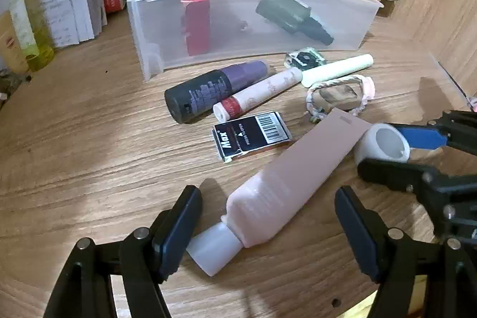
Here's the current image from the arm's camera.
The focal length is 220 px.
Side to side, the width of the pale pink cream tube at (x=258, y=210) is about 3.0 cm.
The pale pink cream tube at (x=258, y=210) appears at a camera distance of 10.7 cm.
